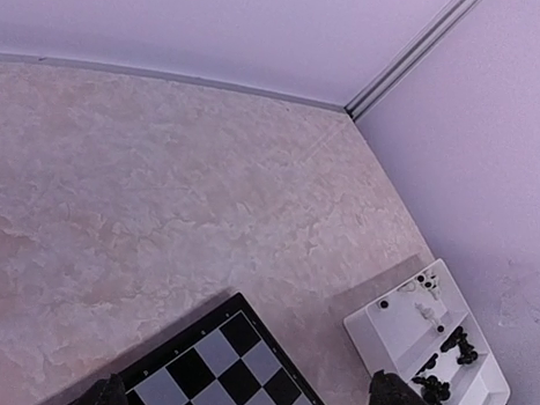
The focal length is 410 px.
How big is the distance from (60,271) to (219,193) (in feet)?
0.67

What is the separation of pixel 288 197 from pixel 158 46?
265 millimetres

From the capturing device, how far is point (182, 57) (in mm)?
544

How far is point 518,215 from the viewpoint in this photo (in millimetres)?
654

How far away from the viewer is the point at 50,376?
0.782 feet

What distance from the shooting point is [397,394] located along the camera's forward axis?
8.1 centimetres

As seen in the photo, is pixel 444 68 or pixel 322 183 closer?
pixel 322 183

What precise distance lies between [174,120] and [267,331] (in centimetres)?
26.8

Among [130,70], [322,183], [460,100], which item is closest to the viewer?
[130,70]

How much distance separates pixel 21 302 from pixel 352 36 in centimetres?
63.3

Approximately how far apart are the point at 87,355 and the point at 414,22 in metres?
0.75

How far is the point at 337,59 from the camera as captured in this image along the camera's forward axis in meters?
0.70

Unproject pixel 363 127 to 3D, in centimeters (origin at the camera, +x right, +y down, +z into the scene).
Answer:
(20.6, -16.2, 87.3)

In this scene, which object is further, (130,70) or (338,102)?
(338,102)

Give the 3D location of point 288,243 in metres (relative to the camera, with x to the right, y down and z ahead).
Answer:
(0.022, 0.048, 0.475)

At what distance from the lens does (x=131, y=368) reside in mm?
266

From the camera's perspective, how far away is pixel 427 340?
0.53 m

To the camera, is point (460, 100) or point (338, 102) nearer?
point (460, 100)

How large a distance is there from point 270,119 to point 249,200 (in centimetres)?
18.3

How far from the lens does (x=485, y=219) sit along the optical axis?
0.70m

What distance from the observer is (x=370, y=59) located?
2.455 feet

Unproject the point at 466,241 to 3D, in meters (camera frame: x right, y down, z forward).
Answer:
(0.380, 0.075, 0.727)

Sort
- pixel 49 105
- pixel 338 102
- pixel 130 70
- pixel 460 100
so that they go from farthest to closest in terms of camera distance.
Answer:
pixel 338 102 > pixel 460 100 > pixel 130 70 > pixel 49 105
